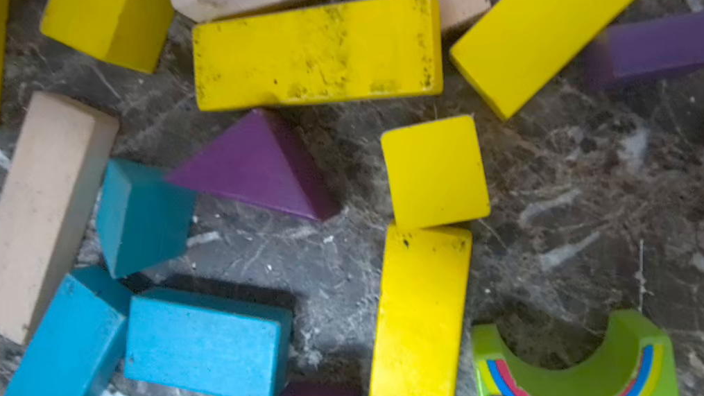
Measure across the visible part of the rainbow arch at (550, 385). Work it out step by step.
Real size ≈ 5.8 cm
Opposite edges: (478, 393), (676, 372)
Size in the image = sqrt((676 - 478)^2 + (393 - 372)^2) = 199 px
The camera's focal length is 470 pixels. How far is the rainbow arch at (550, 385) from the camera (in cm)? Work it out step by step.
Distance = focal length * real size / size in the image = 470 * 5.8 / 199 = 13.7 cm
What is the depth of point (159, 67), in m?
0.191
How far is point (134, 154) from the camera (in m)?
0.192
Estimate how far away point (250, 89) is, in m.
0.166
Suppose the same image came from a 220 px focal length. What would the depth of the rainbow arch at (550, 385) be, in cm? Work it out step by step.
Distance = focal length * real size / size in the image = 220 * 5.8 / 199 = 6.4 cm
